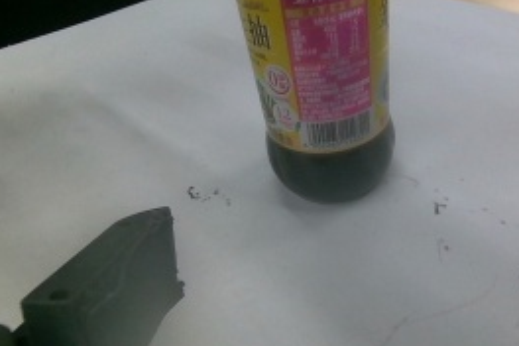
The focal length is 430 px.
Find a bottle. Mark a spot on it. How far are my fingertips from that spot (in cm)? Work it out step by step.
Where the fingertips would meet: at (347, 225), depth ≈ 11.2 cm
Bottle: at (321, 73), depth ≈ 16.6 cm
Ahead = object depth - fingertip depth = 16.6 - 11.2 = 5.4 cm
Right of the fingertips ≈ -0.6 cm
Down from the fingertips ≈ -5.6 cm
Distance = √(ahead² + right² + down²) = √(5.4² + (-0.6)² + (-5.6)²) = 7.8 cm
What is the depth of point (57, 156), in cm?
28.3
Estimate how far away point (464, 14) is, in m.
0.368
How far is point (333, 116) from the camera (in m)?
0.179
